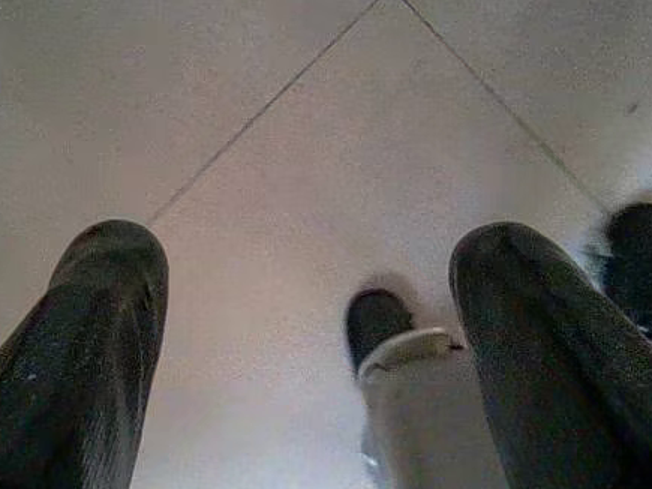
What is the depth value of the tiled floor at (282, 42)?
62.0 centimetres
Give me the depth of the spot at pixel (78, 2).
61.8 centimetres
Need depth of the spot at pixel (340, 404) from the camera.
64.8 centimetres
